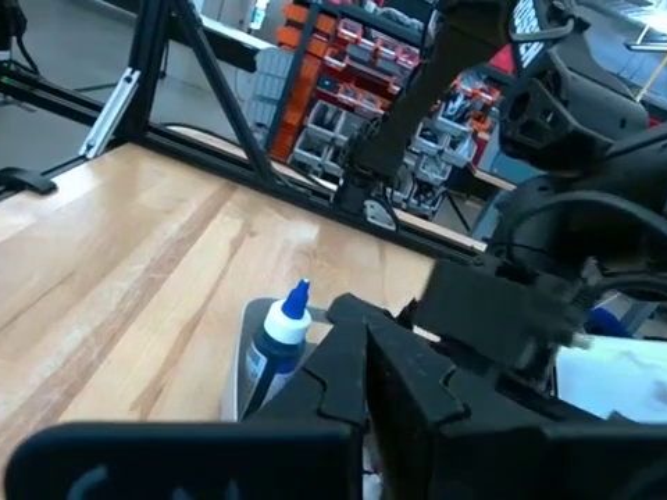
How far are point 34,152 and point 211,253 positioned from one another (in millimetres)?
2359

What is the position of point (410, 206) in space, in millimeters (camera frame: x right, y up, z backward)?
(387, 220, -2294)

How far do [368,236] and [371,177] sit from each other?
0.094 m

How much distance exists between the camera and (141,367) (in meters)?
0.326

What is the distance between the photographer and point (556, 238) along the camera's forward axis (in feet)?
0.789

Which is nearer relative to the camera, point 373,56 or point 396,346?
point 396,346

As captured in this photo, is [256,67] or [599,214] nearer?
[599,214]

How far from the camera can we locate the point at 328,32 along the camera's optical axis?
2317 mm

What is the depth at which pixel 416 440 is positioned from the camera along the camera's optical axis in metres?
0.067

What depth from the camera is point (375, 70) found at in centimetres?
220.7

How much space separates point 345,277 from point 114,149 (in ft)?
1.268

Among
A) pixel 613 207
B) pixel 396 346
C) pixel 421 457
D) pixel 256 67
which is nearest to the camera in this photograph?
pixel 421 457

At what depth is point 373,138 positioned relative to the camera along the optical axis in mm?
642

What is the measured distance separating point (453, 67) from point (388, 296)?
0.911 ft

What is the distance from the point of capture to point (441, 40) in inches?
18.73

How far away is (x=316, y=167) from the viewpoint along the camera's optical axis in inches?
95.93

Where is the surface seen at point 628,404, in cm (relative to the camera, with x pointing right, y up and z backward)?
(19.1, -10.0, -29.5)

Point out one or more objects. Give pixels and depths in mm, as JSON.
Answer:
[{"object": "blue-tipped bottle", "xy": [284, 331], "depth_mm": 268}]
